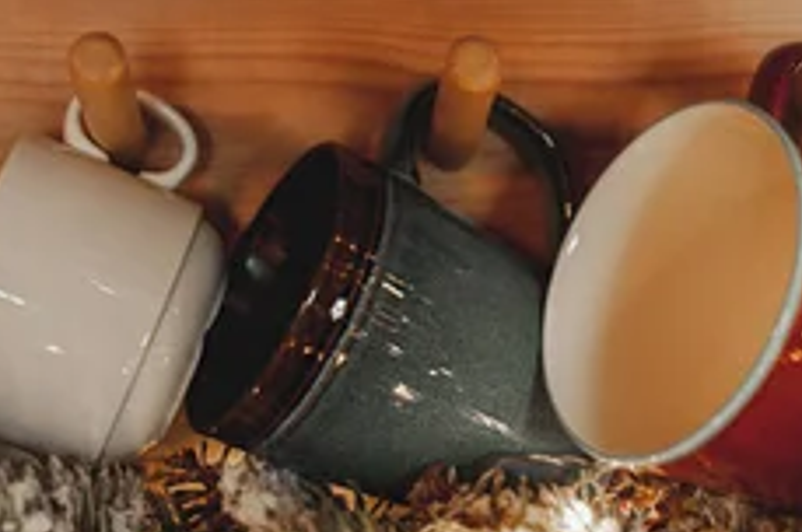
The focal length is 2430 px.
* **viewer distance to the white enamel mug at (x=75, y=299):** 58.3 cm
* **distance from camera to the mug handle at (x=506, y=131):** 62.8 cm
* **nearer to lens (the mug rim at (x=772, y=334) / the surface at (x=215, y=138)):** the mug rim at (x=772, y=334)
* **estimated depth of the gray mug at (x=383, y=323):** 57.6 cm
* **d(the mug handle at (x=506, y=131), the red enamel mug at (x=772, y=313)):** 8.3 cm
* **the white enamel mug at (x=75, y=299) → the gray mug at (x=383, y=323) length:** 7.5 cm
